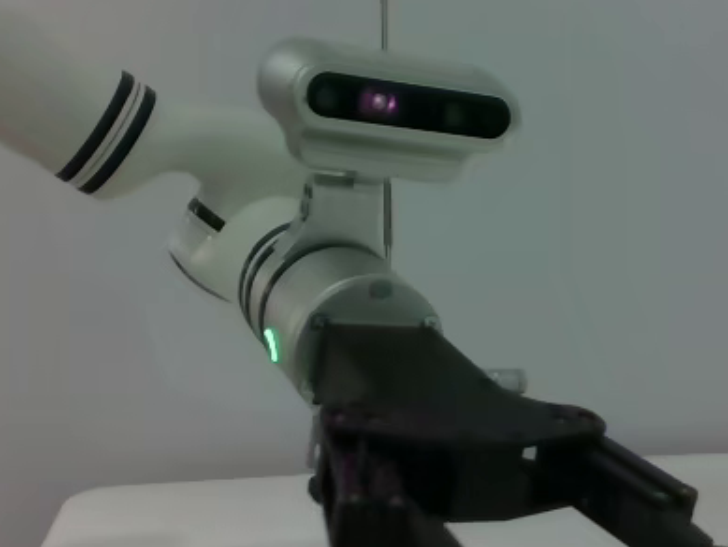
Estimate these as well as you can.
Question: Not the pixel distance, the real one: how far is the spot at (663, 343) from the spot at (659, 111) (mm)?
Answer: 171 mm

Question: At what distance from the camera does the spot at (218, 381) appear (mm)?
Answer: 796 mm

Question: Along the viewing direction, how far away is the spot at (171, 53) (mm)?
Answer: 746 mm

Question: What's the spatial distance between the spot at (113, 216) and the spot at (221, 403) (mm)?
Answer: 149 mm

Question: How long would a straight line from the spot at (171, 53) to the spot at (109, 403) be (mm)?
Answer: 241 mm

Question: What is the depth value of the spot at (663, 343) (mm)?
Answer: 825 mm

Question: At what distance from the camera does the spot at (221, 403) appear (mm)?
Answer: 799 mm

